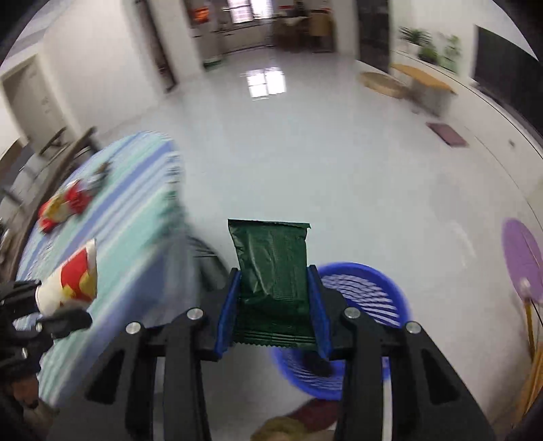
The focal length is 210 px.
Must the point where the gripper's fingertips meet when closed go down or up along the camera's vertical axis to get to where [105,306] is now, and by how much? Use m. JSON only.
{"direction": "down", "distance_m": 0.050}

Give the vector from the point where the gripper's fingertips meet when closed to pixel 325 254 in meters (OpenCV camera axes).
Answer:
(0.182, 0.061, 0.539)

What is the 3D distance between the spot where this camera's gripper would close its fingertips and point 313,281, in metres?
0.04

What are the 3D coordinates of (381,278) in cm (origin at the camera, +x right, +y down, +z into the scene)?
(20.8, 10.0, 34.3)

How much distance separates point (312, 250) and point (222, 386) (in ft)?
1.76

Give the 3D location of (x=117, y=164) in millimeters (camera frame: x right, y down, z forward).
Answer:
(-323, -128, 341)

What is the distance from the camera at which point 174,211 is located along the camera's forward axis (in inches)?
9.64

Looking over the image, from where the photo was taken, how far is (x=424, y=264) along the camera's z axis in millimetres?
571

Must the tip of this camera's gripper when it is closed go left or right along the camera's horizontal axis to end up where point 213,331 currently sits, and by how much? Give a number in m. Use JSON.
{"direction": "left", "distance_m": 0.022}

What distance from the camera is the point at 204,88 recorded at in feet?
6.99

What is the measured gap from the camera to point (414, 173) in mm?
802

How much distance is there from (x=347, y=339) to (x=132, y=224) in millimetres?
258

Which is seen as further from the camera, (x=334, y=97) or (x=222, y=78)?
(x=222, y=78)

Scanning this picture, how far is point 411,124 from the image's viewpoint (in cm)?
104.4

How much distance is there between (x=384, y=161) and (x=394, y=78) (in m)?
1.49

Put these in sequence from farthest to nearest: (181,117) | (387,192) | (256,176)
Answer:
1. (181,117)
2. (256,176)
3. (387,192)

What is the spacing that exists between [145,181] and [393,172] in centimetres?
95.8

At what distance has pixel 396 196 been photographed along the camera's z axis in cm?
74.9

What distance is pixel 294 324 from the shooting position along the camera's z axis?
0.324 feet

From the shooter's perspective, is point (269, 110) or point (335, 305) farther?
point (269, 110)

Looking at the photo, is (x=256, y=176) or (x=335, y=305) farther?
(x=256, y=176)

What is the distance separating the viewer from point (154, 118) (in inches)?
72.55

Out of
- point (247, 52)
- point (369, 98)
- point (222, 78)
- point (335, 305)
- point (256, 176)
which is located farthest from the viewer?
point (247, 52)

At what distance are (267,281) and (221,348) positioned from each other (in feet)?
0.17

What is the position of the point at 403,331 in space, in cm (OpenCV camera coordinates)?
(4.9, 3.9, 5.8)

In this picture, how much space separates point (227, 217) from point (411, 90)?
1.91 meters

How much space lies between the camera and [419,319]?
480 millimetres
